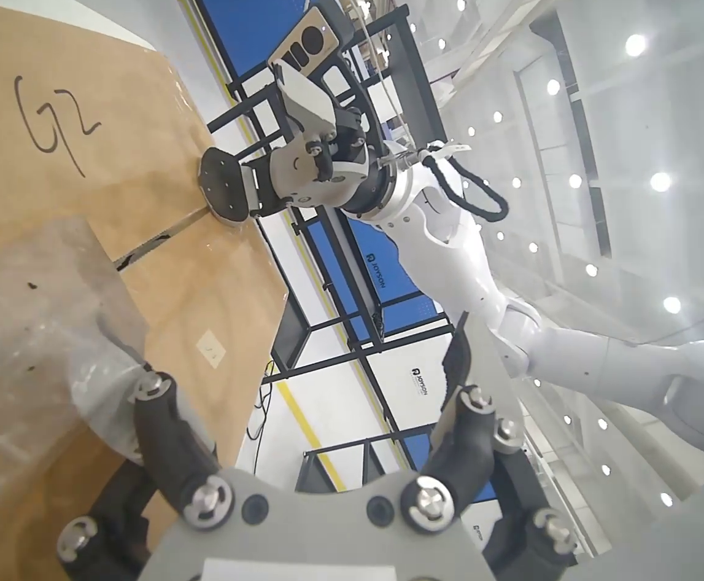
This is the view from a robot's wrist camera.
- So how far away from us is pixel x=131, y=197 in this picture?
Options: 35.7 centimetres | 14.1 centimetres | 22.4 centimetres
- 14.1 centimetres
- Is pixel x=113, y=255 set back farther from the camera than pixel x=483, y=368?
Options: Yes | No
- Yes
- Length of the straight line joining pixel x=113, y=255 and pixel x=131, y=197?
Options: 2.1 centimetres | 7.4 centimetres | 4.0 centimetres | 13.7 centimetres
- 4.0 centimetres
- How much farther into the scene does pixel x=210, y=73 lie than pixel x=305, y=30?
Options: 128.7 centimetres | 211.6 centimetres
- 211.6 centimetres
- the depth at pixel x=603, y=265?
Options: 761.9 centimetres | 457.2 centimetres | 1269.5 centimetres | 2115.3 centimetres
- 457.2 centimetres
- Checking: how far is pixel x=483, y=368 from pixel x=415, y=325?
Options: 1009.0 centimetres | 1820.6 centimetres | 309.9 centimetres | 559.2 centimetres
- 309.9 centimetres
